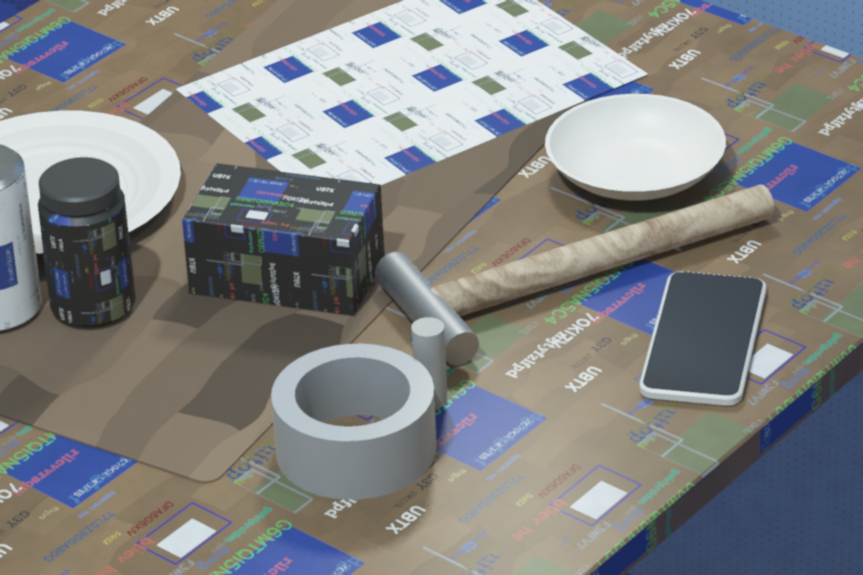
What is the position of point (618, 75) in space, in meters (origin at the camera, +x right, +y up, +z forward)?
(0.143, 0.163, 2.663)

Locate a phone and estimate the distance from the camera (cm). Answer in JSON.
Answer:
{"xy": [703, 339], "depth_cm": 236.5}

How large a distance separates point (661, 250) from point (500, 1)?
0.385 meters

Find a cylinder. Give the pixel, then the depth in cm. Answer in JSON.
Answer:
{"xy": [431, 354], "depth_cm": 230.0}

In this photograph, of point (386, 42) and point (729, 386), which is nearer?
point (729, 386)

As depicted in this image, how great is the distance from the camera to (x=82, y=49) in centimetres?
272.9

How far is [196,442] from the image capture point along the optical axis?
7.557 feet

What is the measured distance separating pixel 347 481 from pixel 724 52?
61.2 cm

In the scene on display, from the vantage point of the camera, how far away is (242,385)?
2353mm

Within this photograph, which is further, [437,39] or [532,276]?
[437,39]

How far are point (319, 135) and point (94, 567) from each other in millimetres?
518

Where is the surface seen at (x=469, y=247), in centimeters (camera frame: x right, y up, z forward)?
(2.7, 2.9, 248.2)

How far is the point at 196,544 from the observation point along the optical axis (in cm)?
221.7

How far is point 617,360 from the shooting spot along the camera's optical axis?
236.3 cm

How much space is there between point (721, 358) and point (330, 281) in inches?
10.93

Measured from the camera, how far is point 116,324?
2418mm

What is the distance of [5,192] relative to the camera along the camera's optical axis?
2.353 m

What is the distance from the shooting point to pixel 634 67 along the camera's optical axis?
2672mm
